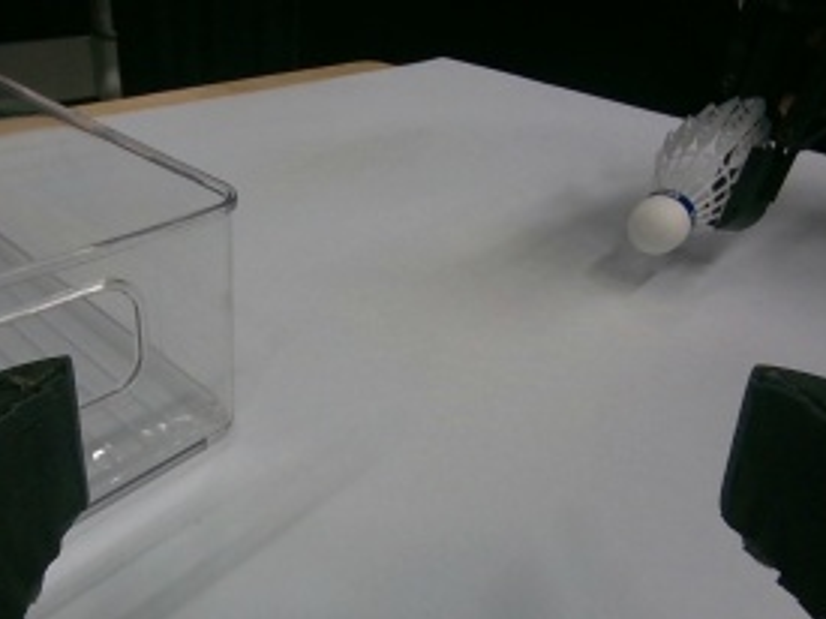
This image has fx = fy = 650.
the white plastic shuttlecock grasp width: 0.036 m.
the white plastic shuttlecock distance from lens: 0.300 m.
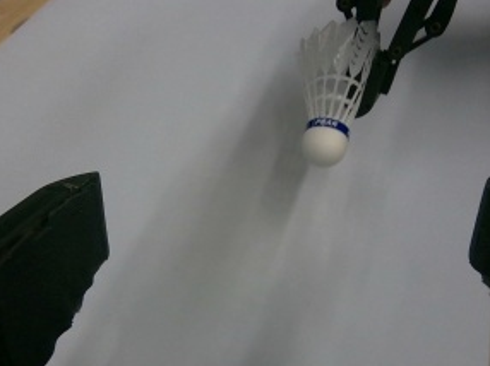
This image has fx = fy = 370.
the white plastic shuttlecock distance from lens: 0.213 m.
